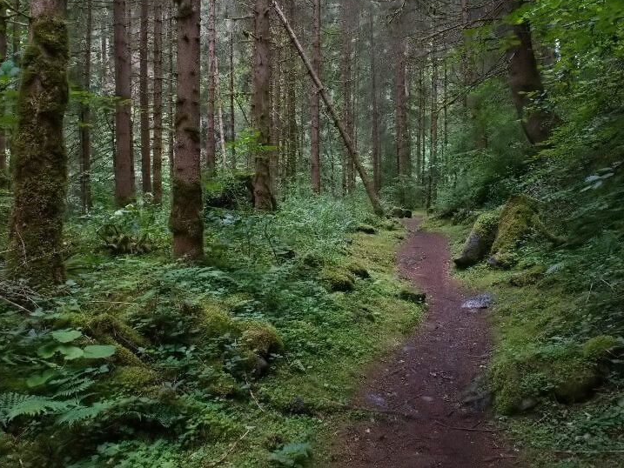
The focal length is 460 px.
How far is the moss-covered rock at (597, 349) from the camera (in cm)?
448.8
